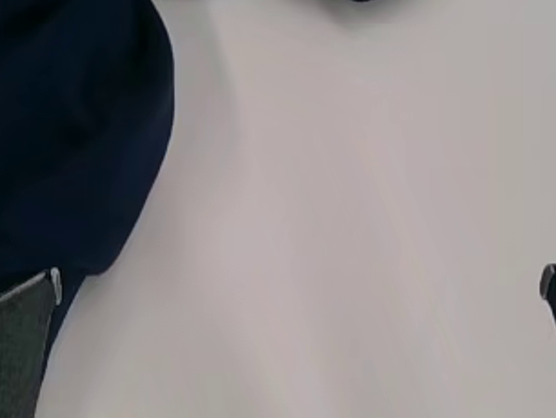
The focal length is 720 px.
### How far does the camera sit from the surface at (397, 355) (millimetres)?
207 millimetres

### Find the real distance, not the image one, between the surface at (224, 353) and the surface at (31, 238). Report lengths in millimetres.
63 millimetres

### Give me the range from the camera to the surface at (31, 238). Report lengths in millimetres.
169 millimetres

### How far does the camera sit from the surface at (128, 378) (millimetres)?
192 millimetres

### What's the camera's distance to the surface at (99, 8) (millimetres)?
182 millimetres

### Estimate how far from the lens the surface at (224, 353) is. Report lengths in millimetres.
200 millimetres

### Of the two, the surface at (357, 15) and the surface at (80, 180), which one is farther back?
the surface at (357, 15)

